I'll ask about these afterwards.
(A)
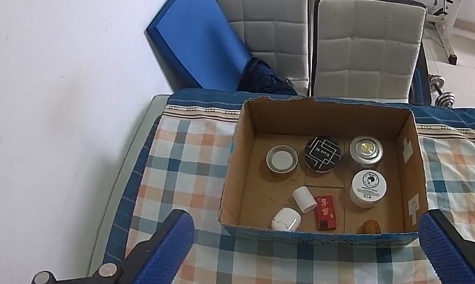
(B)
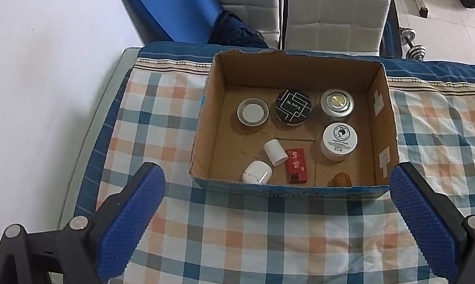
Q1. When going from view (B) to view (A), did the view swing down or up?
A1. up

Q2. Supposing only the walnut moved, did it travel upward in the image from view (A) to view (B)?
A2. yes

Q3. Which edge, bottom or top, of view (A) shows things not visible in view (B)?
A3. top

